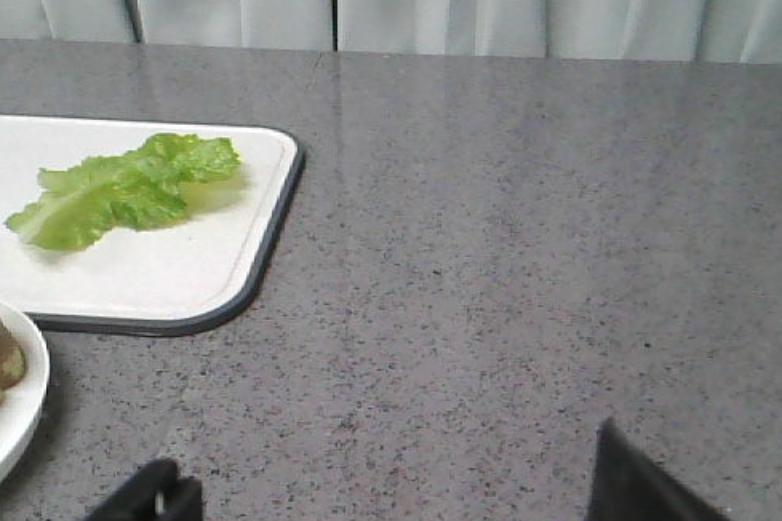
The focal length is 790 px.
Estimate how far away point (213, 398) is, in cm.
39.2
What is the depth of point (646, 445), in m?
0.368
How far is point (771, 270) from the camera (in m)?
0.477
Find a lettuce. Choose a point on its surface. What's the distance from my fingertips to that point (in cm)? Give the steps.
Where the fingertips would meet: pixel (396, 510), depth ≈ 11.7 cm
Lettuce: pixel (144, 189), depth ≈ 51.0 cm
Forward = object depth - fingertip depth = 51.0 - 11.7 = 39.3 cm
Right of the fingertips ≈ -15.2 cm
Down from the fingertips ≈ -10.0 cm
Distance = √(forward² + right² + down²) = √(39.3² + (-15.2)² + (-10.0)²) = 43.3 cm
